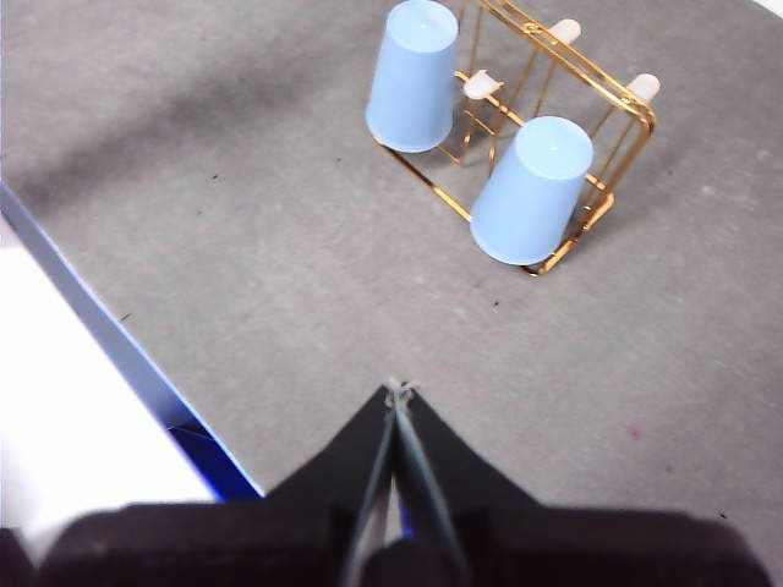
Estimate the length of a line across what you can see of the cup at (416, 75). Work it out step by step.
Physical span ≈ 6.5 cm
Opposite edges: (374, 73), (454, 78)
Span in pixels = √((454 − 374)² + (78 − 73)²) = 80 px
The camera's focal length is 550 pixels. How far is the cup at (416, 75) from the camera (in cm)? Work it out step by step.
Depth = focal length × physical span ÷ span in pixels = 550 × 6.5 ÷ 80 = 44.7 cm
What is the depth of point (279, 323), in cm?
48.7
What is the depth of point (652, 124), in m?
0.388
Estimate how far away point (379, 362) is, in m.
0.480
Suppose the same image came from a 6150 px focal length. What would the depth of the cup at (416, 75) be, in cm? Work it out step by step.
Depth = focal length × physical span ÷ span in pixels = 6150 × 6.5 ÷ 80 = 499.7 cm
